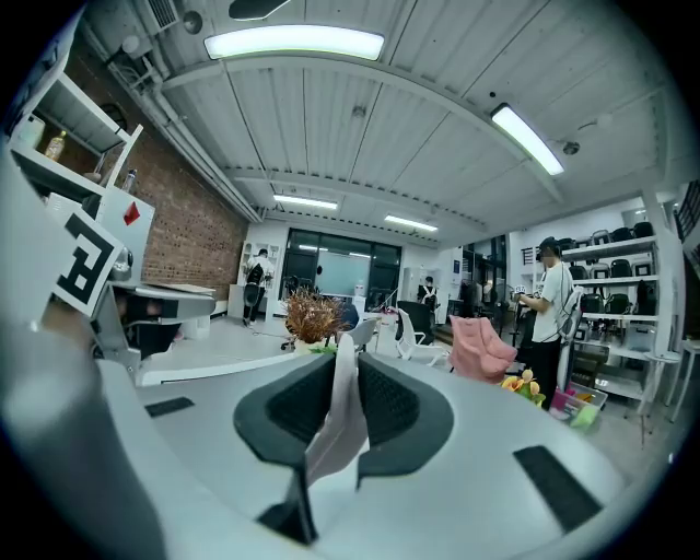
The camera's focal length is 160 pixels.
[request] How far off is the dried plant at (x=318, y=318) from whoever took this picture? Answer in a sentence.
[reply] The z-distance from the camera to the dried plant at (x=318, y=318) is 51.2 cm.
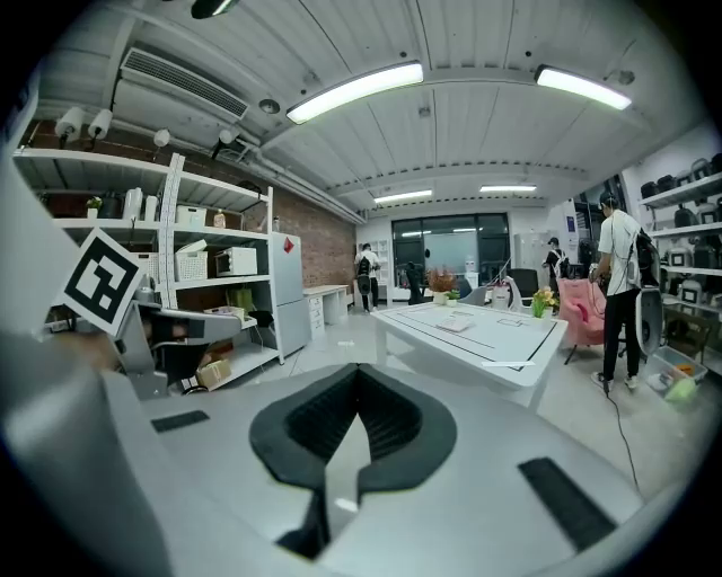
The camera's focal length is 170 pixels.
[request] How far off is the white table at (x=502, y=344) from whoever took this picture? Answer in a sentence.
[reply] The z-distance from the camera to the white table at (x=502, y=344) is 41.9 cm.
